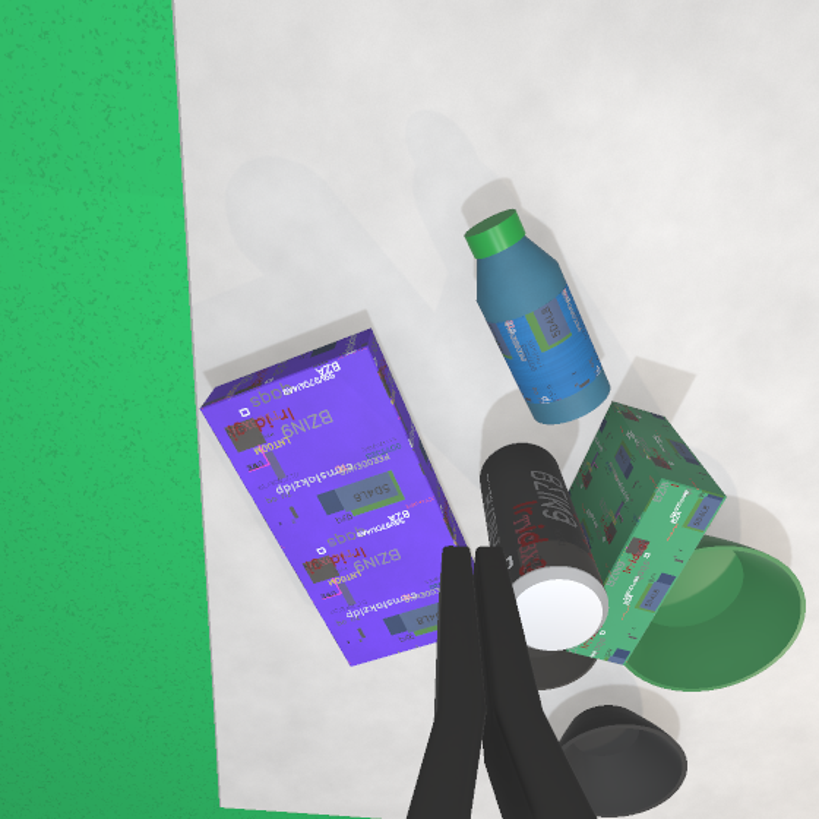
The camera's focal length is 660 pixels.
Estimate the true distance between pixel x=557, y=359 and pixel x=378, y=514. ~5.9 in
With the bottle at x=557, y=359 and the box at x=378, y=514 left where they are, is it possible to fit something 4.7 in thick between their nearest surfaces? no
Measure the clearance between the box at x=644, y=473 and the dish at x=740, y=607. ~0.3 in
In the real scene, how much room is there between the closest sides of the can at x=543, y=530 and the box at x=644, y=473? ~0.4 in
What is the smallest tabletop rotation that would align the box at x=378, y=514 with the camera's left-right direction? ~68 degrees
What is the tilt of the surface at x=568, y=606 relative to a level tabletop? ~0 degrees
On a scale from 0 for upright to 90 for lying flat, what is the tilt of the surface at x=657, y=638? ~28 degrees
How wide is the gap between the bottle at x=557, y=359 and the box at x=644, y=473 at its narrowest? ~1.0 in
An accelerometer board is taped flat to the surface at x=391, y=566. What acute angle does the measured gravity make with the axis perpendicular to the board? ~0 degrees
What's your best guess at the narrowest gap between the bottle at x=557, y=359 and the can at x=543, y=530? ~1.1 in
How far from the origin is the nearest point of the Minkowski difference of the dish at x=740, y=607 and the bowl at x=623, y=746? ~1.9 in
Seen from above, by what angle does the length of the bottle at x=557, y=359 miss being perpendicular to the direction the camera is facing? ~63 degrees
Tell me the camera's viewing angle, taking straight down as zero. ~25 degrees
